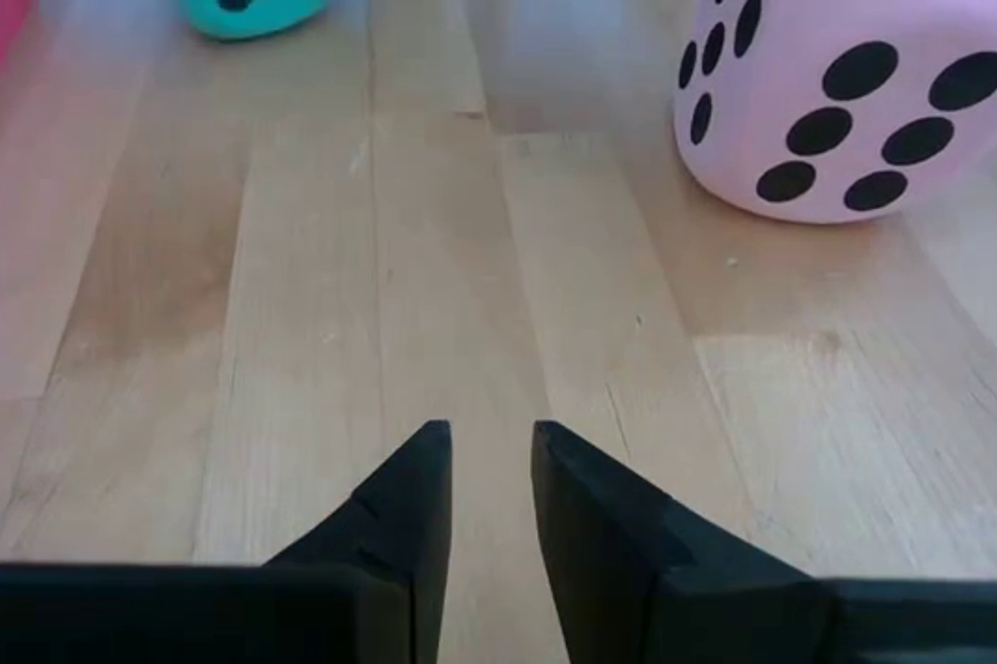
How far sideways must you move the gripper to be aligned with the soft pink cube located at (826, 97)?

10.1cm to the right, roughly.

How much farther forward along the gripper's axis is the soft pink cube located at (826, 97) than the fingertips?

The soft pink cube located at (826, 97) is 8.5cm ahead.

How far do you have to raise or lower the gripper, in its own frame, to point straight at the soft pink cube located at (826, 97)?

For the arm to point straight at the soft pink cube located at (826, 97), its up/down shift in the gripper frame is 6.2cm up.

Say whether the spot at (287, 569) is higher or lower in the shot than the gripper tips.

In the shot, the spot at (287, 569) appears lower than the gripper tips.

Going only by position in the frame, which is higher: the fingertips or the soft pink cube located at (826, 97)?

The soft pink cube located at (826, 97) is higher in the frame.

